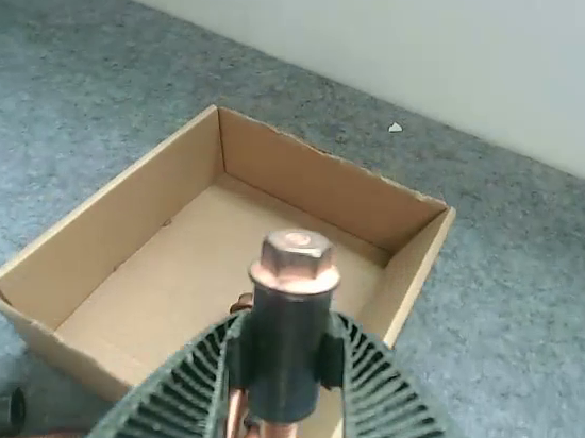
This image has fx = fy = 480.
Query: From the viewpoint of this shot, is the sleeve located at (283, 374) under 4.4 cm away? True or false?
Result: false
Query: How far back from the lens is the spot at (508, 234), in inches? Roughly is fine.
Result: 12 in
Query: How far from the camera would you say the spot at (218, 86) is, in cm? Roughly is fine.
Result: 40 cm
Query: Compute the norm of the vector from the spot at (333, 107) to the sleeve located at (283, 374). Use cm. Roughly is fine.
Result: 31 cm
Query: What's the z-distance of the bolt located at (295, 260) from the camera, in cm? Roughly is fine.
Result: 10 cm
